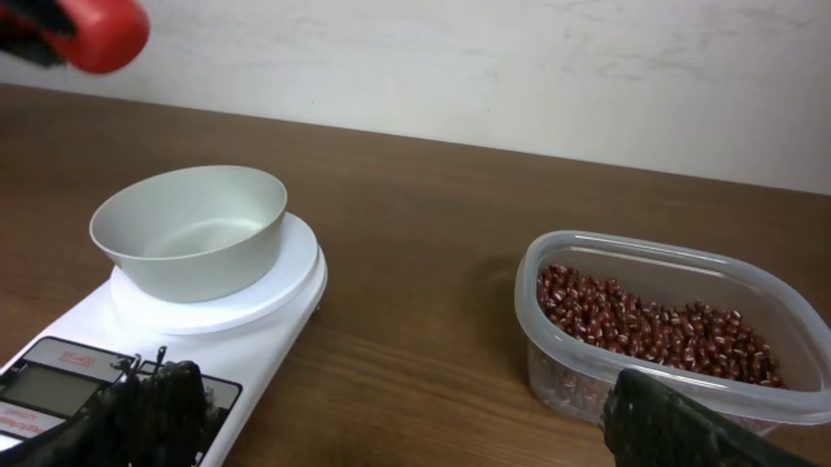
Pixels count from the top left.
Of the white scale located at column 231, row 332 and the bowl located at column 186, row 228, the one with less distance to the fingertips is the white scale.
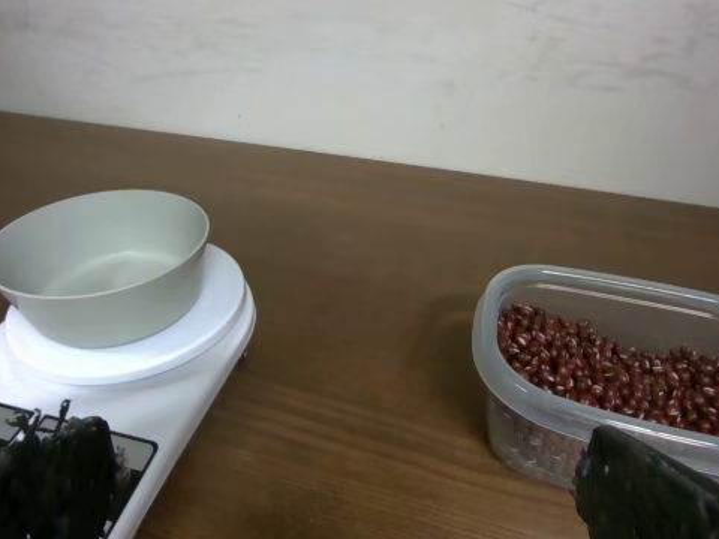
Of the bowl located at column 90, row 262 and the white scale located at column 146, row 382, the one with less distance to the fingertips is the white scale.
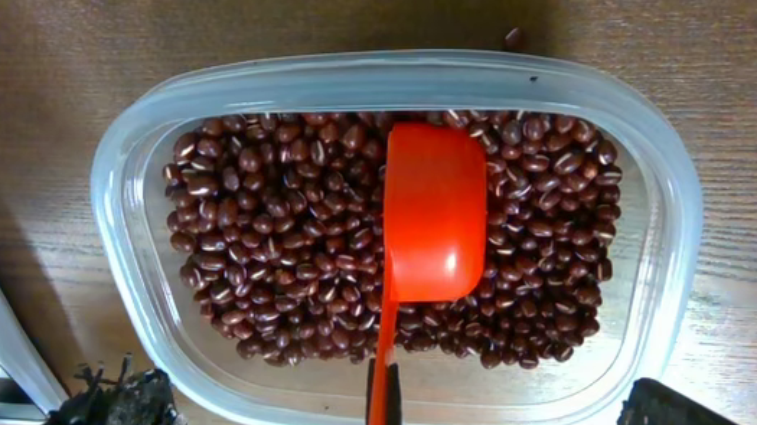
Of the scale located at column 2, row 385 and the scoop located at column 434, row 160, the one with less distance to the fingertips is the scoop.
